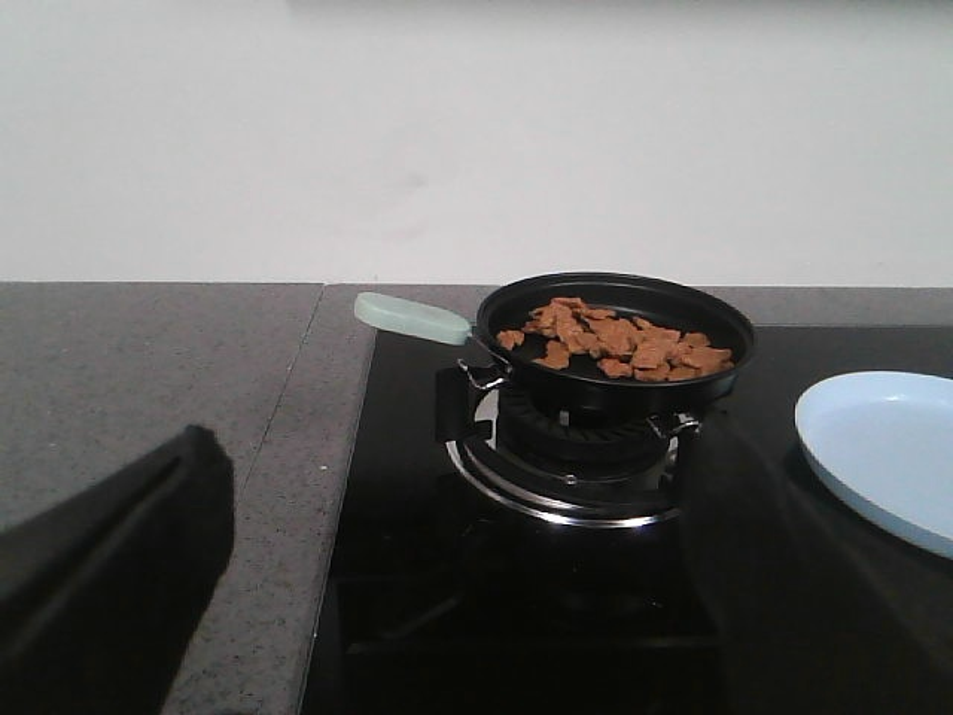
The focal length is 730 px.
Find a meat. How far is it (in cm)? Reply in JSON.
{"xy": [636, 349], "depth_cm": 43.7}
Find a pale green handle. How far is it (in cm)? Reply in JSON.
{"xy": [389, 313], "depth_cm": 37.3}
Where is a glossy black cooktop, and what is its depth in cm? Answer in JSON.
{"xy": [465, 604], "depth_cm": 35.2}
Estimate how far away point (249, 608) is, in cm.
35.3
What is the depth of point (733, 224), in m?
0.704
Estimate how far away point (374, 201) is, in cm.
68.3
